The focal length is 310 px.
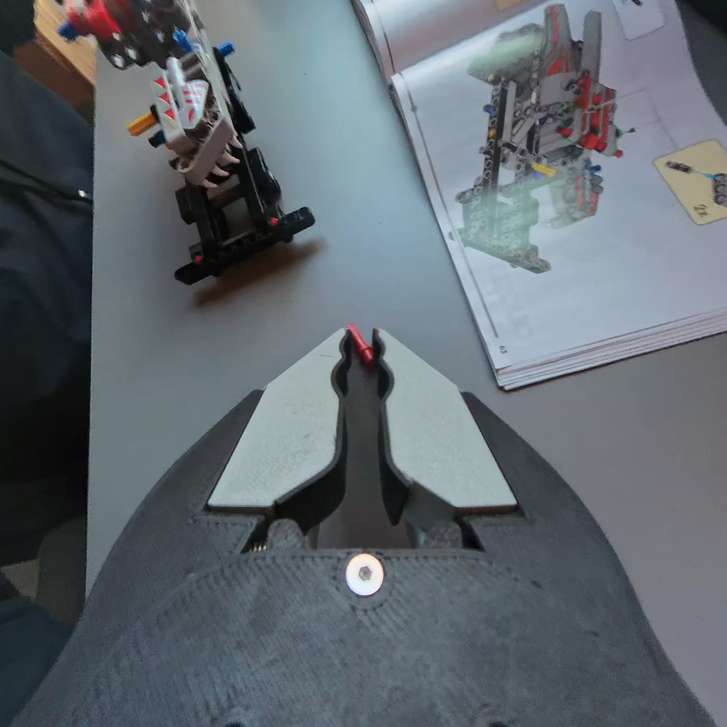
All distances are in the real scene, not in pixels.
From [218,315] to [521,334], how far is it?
0.536 feet

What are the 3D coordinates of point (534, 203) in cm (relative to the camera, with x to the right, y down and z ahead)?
(8.2, -7.7, 14.9)

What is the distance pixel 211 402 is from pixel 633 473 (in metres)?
0.193

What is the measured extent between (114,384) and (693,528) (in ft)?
0.929

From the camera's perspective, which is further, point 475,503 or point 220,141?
point 220,141

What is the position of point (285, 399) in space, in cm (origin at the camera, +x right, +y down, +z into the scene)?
(-2.3, 1.1, 9.2)

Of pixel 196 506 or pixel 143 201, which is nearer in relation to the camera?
pixel 196 506

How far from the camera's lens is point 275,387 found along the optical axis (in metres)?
0.097

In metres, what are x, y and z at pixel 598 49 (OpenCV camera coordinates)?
(0.111, -0.149, 0.147)

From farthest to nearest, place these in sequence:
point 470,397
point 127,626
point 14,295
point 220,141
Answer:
point 14,295, point 220,141, point 470,397, point 127,626

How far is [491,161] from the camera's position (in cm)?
15.7

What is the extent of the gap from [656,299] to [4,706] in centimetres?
35.7

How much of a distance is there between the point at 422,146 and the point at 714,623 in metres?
0.224

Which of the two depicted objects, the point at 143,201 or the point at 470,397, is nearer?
the point at 470,397

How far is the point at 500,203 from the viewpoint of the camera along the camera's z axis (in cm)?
15.3

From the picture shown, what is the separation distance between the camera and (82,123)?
0.961 feet

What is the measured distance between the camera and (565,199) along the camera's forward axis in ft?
0.479

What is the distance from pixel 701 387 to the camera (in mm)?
117

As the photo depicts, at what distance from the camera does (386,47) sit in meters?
0.177

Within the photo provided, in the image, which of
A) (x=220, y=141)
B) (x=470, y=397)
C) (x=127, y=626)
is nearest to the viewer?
(x=127, y=626)

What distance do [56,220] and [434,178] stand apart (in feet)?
0.926

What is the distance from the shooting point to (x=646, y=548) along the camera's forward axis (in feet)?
0.361

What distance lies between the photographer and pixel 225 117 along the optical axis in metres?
0.131
